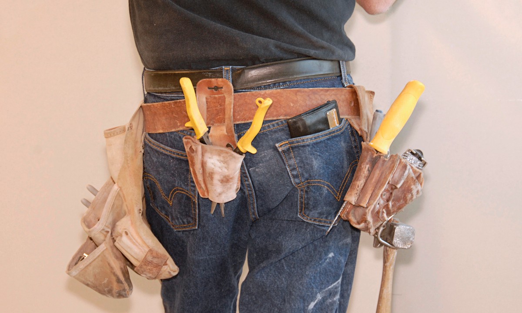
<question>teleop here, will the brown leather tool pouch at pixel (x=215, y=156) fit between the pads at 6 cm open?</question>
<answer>no</answer>
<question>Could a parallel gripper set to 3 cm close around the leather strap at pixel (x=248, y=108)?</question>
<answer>no</answer>
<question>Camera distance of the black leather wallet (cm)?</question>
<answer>117.9 cm</answer>
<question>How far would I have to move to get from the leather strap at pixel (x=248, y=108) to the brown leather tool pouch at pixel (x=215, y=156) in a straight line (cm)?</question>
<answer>10.4 cm</answer>
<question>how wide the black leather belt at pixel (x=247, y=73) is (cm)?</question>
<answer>3.7 cm</answer>
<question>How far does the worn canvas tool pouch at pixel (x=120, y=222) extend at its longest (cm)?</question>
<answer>37.1 cm</answer>
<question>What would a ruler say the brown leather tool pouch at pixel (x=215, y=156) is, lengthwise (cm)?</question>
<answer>21.7 cm</answer>
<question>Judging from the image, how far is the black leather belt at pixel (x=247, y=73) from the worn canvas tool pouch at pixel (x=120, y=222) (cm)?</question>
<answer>39.0 cm</answer>
